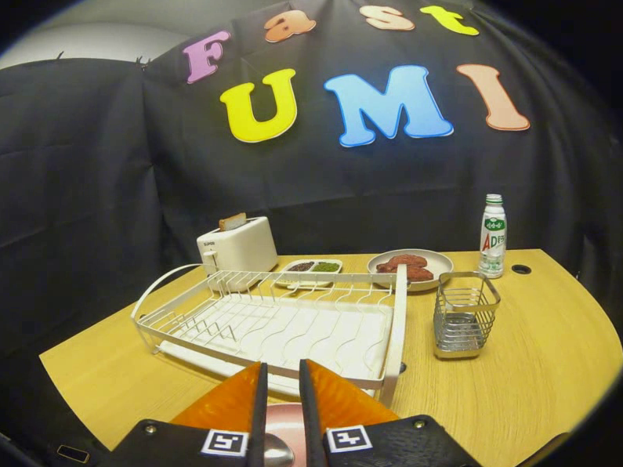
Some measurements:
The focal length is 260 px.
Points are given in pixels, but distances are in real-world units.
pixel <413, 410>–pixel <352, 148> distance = 73 centimetres.
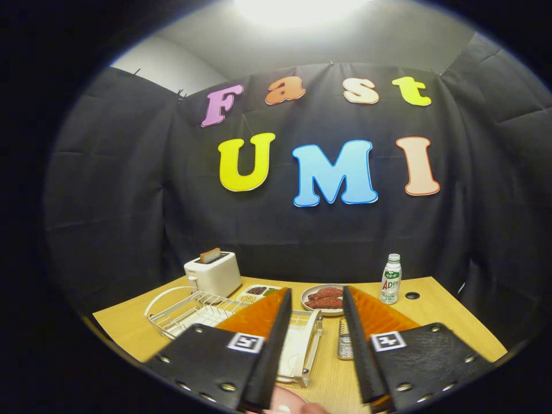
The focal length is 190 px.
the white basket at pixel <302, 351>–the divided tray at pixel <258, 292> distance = 45 centimetres.
